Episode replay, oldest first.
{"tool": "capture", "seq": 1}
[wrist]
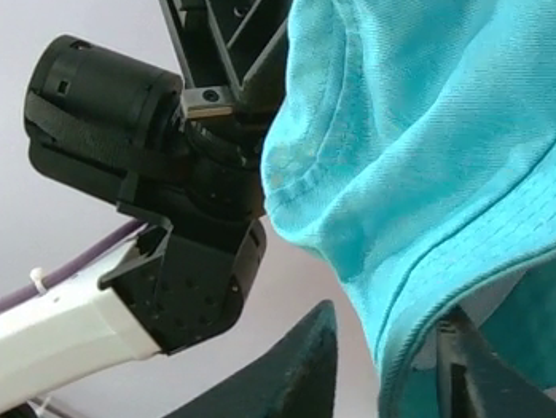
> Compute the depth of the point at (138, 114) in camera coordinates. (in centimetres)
34.7 centimetres
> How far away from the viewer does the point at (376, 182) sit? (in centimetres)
15.9 centimetres
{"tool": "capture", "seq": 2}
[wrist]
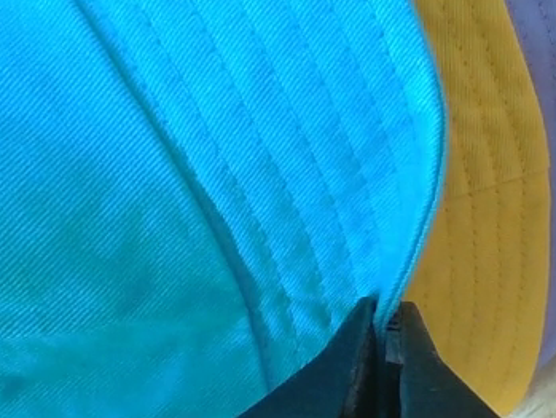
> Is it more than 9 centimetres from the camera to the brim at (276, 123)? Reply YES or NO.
YES
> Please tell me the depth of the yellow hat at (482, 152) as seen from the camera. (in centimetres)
14.8 centimetres
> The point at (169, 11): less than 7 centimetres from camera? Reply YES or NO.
NO
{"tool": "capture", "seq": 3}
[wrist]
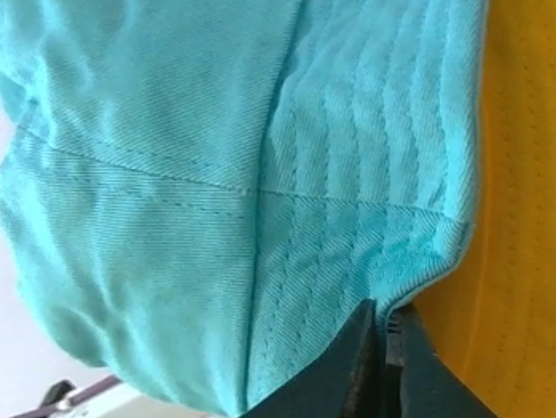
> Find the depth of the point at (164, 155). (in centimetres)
14.2 centimetres
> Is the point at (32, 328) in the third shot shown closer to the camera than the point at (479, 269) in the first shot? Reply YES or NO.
NO
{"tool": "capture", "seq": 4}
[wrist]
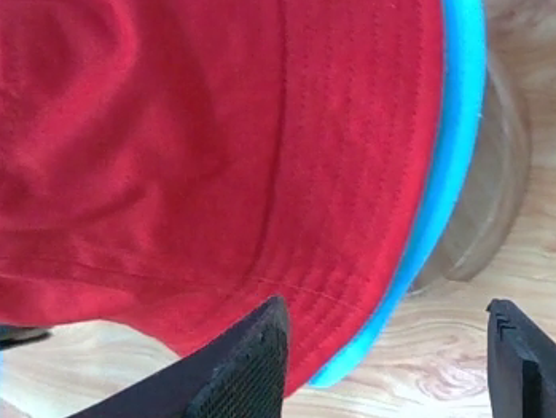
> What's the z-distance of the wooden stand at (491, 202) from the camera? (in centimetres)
31.6 centimetres
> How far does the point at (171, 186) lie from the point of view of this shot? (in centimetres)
20.7 centimetres
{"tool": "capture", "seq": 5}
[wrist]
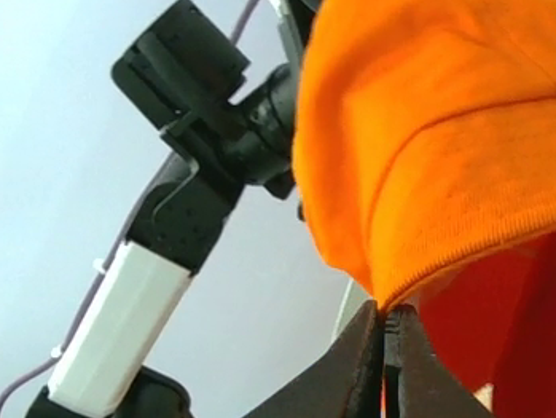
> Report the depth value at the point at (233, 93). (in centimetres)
45.6 centimetres
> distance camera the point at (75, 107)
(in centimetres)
92.3 centimetres
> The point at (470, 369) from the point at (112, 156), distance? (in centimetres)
79.5 centimetres
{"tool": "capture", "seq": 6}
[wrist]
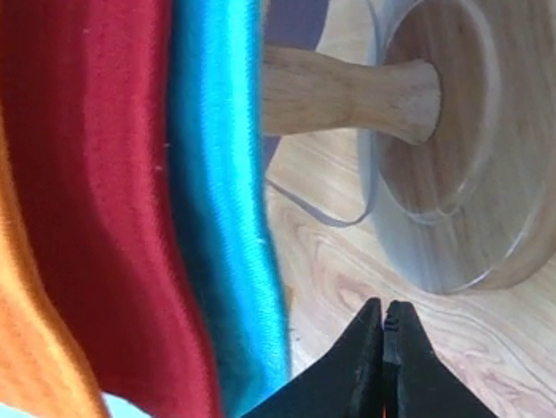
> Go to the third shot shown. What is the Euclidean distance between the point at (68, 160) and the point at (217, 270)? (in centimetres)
3.9 centimetres
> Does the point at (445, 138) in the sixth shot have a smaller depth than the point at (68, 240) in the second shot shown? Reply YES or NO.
NO
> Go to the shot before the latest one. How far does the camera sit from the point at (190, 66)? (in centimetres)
44.6 centimetres
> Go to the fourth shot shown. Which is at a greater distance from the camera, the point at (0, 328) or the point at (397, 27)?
The point at (0, 328)
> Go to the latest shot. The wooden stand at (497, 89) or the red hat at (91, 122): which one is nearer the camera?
The red hat
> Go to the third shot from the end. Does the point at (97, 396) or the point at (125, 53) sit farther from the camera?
The point at (97, 396)
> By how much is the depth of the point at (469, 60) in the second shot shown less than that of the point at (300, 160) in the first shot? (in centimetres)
5.0 centimetres
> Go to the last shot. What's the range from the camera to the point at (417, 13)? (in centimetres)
28.6 centimetres
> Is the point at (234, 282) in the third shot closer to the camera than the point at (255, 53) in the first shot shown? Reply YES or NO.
YES
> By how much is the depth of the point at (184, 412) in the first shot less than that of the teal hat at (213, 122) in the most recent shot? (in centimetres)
4.7 centimetres
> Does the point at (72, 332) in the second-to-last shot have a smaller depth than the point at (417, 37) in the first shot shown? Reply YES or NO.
NO
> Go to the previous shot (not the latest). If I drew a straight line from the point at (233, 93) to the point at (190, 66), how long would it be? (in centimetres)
3.1 centimetres
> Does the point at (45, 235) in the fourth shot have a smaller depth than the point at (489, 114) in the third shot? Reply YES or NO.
NO
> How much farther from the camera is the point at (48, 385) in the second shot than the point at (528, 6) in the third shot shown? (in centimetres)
3.5 centimetres
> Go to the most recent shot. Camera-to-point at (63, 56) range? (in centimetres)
14.3 centimetres
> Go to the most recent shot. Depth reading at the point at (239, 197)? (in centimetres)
14.3 centimetres
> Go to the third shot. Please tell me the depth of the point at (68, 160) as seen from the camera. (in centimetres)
15.1 centimetres
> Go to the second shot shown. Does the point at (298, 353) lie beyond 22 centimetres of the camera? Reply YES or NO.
NO
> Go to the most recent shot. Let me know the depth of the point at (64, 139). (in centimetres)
14.8 centimetres
